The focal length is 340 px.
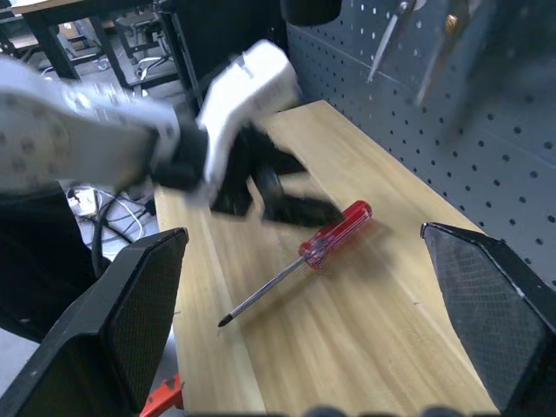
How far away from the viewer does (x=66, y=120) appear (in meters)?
0.17

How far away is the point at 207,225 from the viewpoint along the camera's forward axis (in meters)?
0.38

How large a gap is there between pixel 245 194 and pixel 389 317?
0.483 ft

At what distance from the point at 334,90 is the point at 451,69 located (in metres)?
0.24

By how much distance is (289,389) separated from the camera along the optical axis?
0.790ft

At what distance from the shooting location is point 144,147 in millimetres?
212

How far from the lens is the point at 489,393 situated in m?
0.07

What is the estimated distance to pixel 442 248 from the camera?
0.09 metres

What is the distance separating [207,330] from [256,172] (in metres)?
0.14

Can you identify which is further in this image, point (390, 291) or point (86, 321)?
point (390, 291)

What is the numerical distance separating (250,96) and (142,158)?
0.08 meters

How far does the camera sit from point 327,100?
0.55m

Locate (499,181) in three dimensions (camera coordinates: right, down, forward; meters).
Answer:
(0.182, -0.023, 0.277)

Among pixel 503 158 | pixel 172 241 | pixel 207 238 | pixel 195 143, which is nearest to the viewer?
pixel 172 241

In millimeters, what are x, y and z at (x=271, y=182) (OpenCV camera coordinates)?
(-2, -19, 252)

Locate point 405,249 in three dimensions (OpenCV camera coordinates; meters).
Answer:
(0.119, 0.037, 0.312)

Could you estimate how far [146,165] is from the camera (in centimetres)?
22.0

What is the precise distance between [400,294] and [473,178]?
125 millimetres

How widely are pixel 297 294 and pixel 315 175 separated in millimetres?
170

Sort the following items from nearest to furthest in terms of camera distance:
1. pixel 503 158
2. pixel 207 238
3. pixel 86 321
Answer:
pixel 86 321, pixel 503 158, pixel 207 238

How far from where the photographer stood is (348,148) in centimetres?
44.7

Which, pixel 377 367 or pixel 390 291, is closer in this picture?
pixel 377 367
